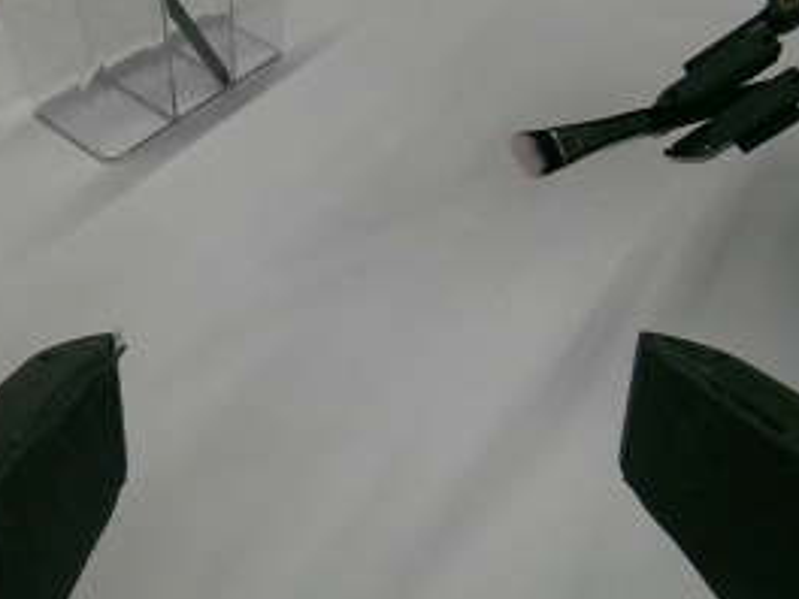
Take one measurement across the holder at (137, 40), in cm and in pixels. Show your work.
Actual size ≈ 12.2 cm
Opposite edges: (19, 65), (264, 65)
Size in pixels = 264 - 19 = 245 px
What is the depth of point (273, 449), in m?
0.229
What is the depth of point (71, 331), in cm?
25.1
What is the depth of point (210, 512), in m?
0.215
